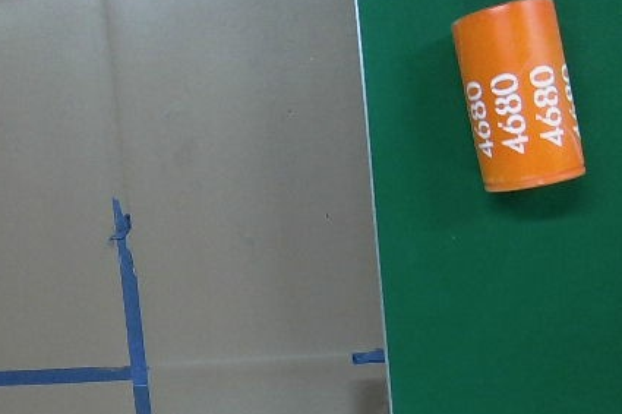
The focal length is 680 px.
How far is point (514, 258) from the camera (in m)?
0.340
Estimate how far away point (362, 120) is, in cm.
40.8
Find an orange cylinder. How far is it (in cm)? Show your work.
Position in the image: (510, 51)
Opposite edges: (500, 5), (536, 186)
Apparent size = √((536 − 500)² + (186 − 5)²) = 185 px
Physical size ≈ 8.3 cm
Depth = focal length × physical size ÷ apparent size = 680 × 8.3 ÷ 185 = 30.5 cm
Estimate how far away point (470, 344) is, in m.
0.346
